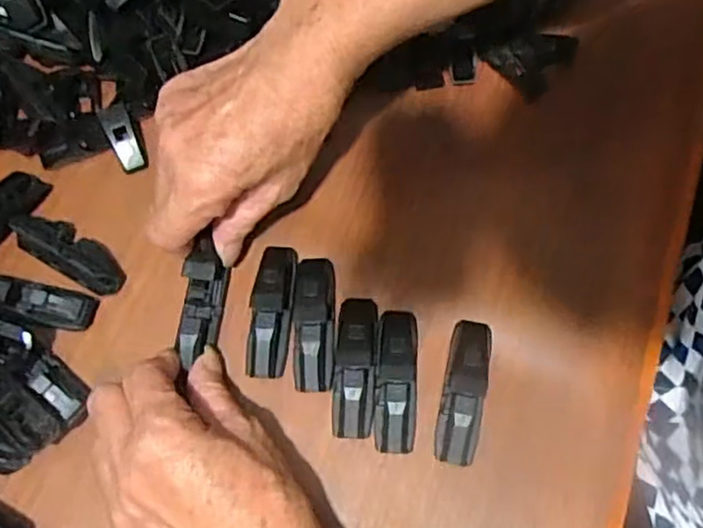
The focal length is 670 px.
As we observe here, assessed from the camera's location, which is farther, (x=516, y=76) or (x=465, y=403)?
(x=516, y=76)

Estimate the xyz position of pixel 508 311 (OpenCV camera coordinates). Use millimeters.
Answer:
(88, 27, 373)

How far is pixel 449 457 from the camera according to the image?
13.21 inches

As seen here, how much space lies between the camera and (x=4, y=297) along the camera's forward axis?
0.36 m

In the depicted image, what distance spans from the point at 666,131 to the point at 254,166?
26.1 centimetres

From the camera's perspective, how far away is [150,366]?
0.32 m

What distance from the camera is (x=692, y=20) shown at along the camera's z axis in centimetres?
43.2

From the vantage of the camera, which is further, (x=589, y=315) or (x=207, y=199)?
(x=589, y=315)

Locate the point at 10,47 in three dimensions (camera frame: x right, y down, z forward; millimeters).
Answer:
(-217, -137, 423)

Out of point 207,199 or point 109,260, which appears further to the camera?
point 109,260

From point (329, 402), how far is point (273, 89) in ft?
0.53

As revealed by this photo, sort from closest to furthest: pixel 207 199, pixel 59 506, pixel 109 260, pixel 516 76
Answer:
1. pixel 207 199
2. pixel 59 506
3. pixel 109 260
4. pixel 516 76

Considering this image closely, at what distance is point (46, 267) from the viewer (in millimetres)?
385

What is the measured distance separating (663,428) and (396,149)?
0.760ft

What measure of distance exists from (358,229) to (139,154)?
14.1 cm

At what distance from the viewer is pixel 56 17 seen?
40.7cm

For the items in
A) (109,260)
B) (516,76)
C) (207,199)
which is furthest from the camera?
(516,76)

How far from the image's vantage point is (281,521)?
0.934 ft

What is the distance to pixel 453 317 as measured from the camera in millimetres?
372

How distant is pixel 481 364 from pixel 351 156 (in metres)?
0.15

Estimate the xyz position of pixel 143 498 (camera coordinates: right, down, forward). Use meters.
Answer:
(-0.090, 0.101, 0.287)

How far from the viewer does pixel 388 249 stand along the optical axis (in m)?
0.39

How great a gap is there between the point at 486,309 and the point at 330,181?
4.64 inches
